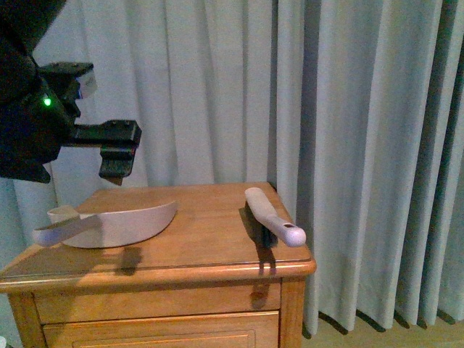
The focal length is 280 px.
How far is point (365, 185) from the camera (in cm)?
76.8
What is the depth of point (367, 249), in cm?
84.2
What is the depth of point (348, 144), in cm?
83.4
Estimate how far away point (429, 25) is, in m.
0.727
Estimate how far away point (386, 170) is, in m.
0.844
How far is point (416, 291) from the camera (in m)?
0.910
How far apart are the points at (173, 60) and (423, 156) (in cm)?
73.1
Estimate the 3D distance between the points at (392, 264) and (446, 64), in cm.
55.7
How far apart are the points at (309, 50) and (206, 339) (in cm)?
71.7
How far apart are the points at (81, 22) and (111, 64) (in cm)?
13.2
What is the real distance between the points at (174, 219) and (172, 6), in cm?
42.8
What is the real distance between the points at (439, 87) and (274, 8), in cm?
44.8
